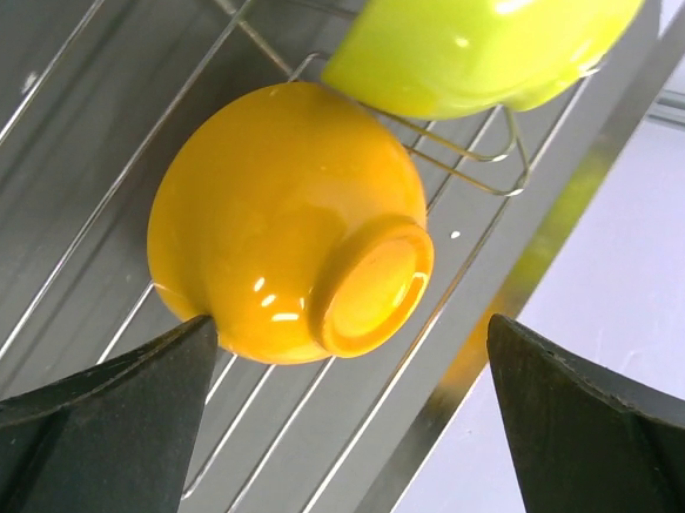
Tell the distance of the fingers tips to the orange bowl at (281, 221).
0.040m
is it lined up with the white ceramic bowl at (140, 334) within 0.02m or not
I can't tell, because I don't see any white ceramic bowl.
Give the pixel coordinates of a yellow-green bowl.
(479, 33)
